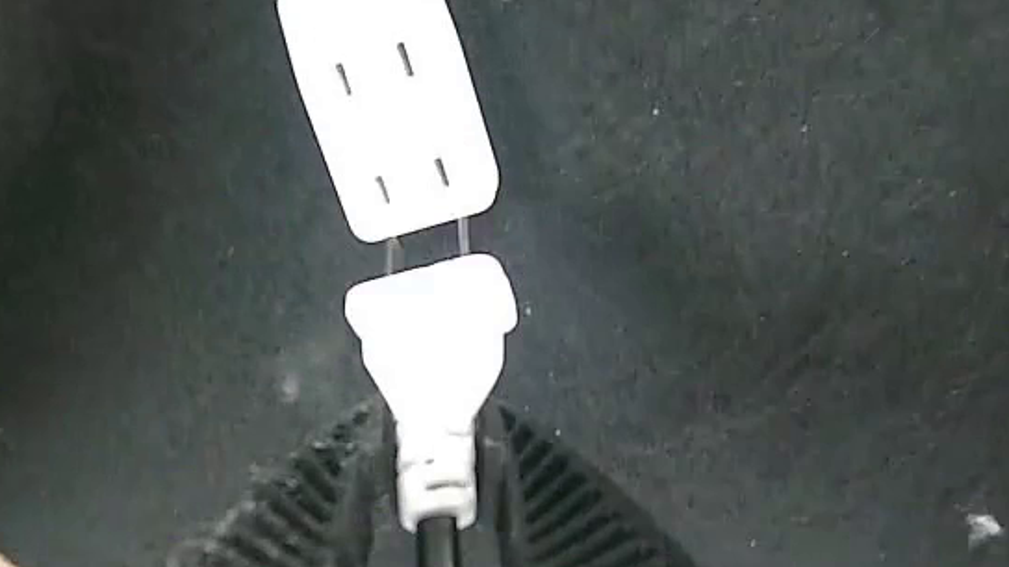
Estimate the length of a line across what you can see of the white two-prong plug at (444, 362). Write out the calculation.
Physical size ≈ 3.2 cm
Edges: (419, 268), (474, 474)
Size in pixels = √((474 - 419)² + (474 - 268)²) = 213 px
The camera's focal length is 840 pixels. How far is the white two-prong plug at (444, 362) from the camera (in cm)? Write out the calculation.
Distance from the camera = focal length × physical size / size in pixels = 840 × 3.2 / 213 = 12.6 cm
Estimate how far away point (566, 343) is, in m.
0.194
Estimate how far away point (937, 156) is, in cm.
17.3
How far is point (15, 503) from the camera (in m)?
0.220
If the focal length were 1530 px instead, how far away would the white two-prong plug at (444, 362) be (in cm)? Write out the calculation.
Distance from the camera = focal length × physical size / size in pixels = 1530 × 3.2 / 213 = 23.0 cm
